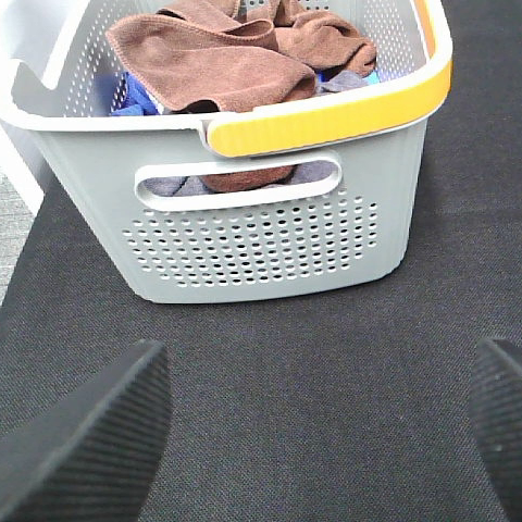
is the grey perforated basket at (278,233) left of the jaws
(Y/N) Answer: Y
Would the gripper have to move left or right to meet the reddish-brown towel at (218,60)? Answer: left
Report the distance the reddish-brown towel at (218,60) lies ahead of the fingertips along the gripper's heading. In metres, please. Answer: 0.368 m
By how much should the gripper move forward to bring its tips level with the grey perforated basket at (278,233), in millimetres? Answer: 235 mm
